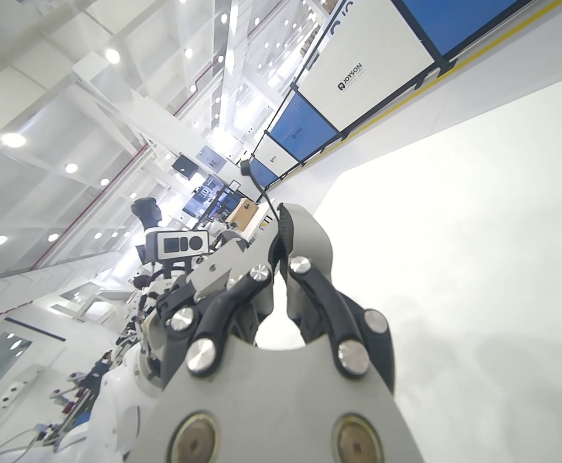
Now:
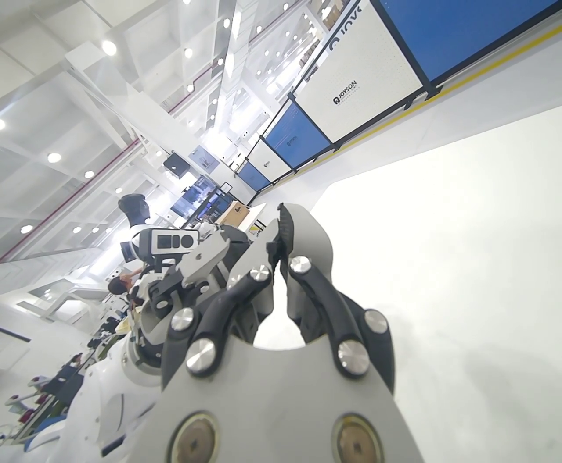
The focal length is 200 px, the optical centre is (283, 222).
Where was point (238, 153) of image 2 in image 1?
[244, 150]
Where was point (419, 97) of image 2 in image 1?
[430, 74]
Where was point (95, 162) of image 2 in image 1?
[109, 169]
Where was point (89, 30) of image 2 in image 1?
[92, 40]
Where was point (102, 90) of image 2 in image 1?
[109, 99]
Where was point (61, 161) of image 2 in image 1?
[78, 171]
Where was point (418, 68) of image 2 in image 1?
[429, 42]
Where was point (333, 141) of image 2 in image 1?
[339, 129]
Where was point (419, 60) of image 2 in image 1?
[429, 33]
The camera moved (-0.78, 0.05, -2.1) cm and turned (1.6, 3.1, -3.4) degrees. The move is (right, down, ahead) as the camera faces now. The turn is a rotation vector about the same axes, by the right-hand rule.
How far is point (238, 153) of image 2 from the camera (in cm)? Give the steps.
Same point in image 1: (244, 150)
Lens distortion: small
With the camera's turn undone = (244, 150) rotated by (-1.6, -3.1, 3.4) degrees = (237, 153)
Disparity in x = 237 - 238 = -1 px, too small to triangulate
Depth by eye ≈ 612.2 cm
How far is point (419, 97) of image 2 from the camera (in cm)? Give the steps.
Same point in image 1: (430, 74)
Lens distortion: small
With the camera's turn undone = (430, 74) rotated by (-1.6, -3.1, 3.4) degrees = (419, 96)
Disparity in y = 96 - 97 = -1 px, too small to triangulate
Depth by eye ≈ 205.0 cm
